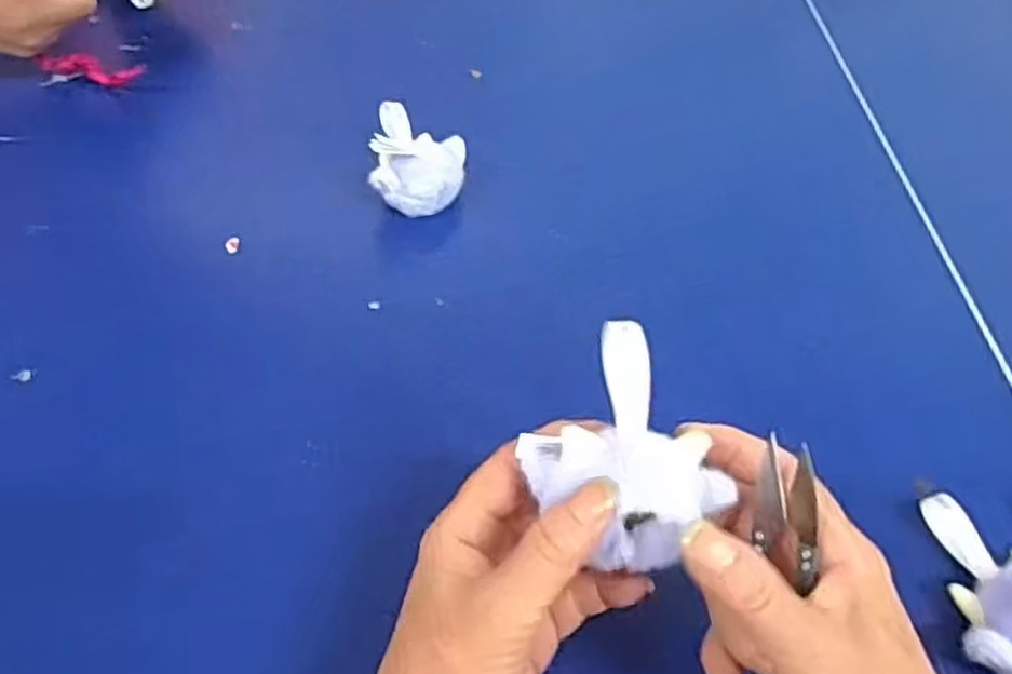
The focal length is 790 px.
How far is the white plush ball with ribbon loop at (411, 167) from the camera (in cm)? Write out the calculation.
Opposite edges: (401, 103), (401, 215)
Actual size ~ 7.9 cm
Size in pixels = 215 - 103 = 112 px
Depth = focal length * actual size / size in pixels = 790 * 7.9 / 112 = 55.7 cm
